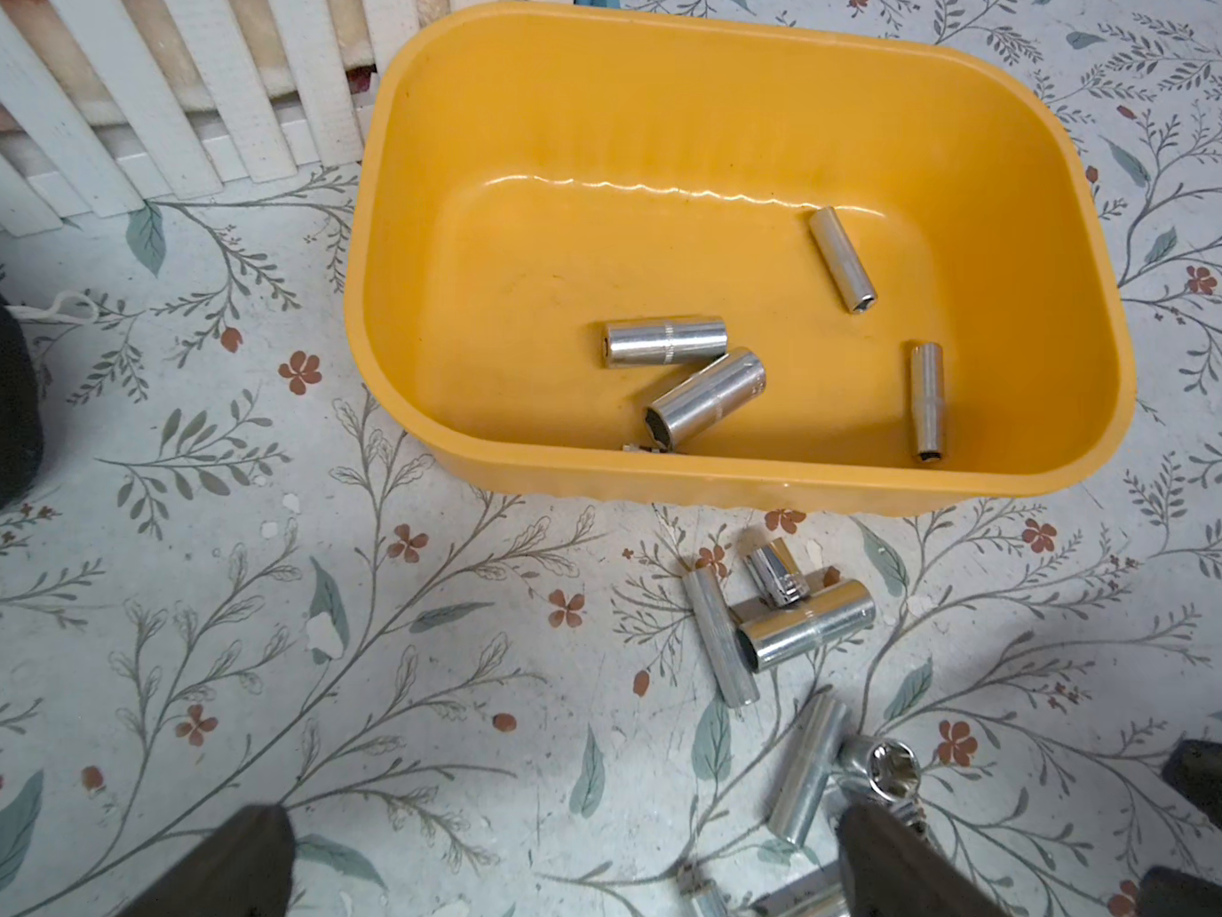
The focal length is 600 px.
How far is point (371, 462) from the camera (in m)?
0.227
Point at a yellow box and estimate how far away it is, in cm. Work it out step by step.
Location: (734, 35)
Endpoints: (351, 238), (1114, 283)
Size in the image = √((1114 - 351)² + (283 - 238)²) = 764 px
Real size ≈ 24.8 cm
Depth = focal length · real size / size in the image = 600 · 24.8 / 764 = 19.5 cm
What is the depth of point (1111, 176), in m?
0.295
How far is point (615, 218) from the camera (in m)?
0.260
